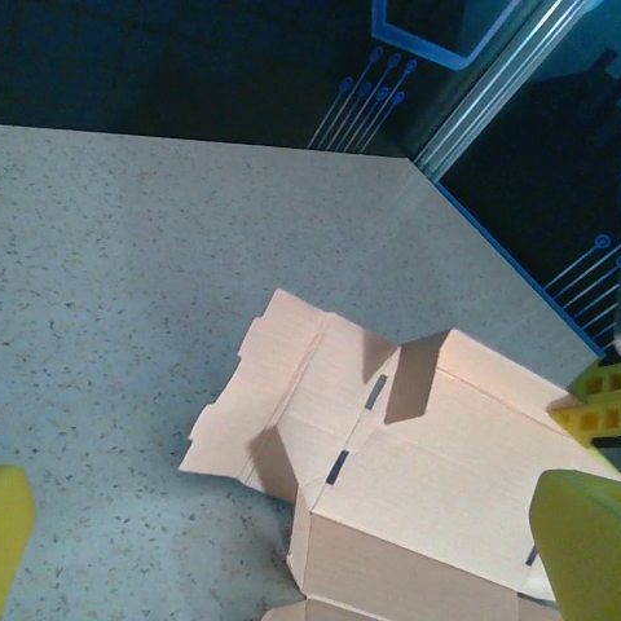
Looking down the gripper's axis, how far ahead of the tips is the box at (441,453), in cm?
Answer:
14.2 cm more.
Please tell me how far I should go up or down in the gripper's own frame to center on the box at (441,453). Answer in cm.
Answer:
It's 12.1 cm down in the gripper's frame.
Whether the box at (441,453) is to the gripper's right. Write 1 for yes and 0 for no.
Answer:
1
